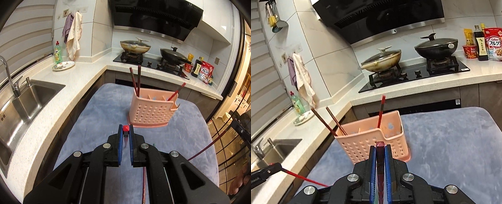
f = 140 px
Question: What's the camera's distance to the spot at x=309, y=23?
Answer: 33.1 inches.

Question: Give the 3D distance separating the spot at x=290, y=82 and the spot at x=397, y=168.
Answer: Somewhere around 48.0 inches.

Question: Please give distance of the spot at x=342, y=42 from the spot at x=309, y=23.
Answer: They're about 15.8 inches apart.

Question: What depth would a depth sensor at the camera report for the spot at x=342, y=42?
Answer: About 47.3 inches.

